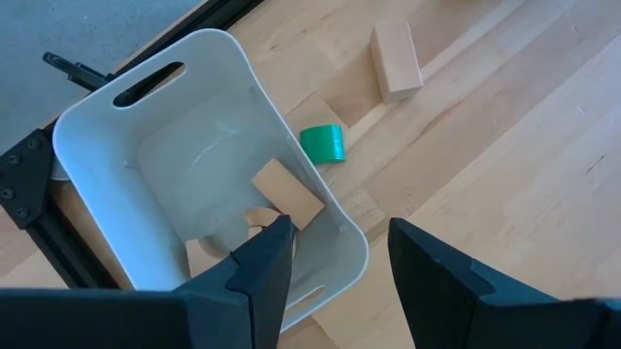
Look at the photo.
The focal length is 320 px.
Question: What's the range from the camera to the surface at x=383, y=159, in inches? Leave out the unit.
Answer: 11.2

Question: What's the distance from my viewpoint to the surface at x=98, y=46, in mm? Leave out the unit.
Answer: 296

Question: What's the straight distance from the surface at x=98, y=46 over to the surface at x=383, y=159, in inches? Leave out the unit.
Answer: 11.4

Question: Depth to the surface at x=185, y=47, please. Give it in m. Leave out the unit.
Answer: 0.216

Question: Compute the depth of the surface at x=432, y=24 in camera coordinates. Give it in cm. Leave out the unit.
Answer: 29.7

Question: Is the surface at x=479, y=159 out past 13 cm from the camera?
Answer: yes

